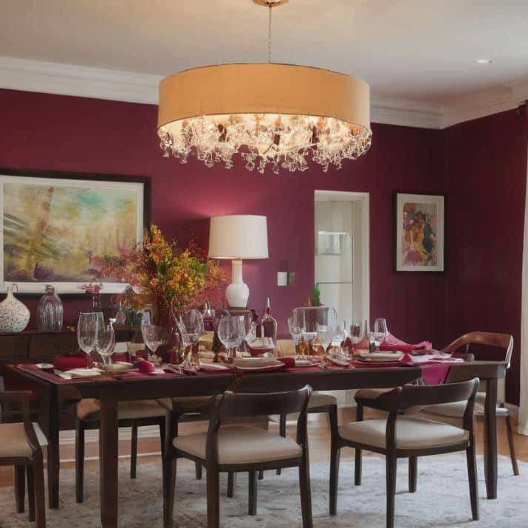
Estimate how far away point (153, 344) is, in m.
3.87
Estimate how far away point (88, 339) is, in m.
3.76
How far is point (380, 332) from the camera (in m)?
4.52
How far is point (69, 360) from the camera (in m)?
3.85
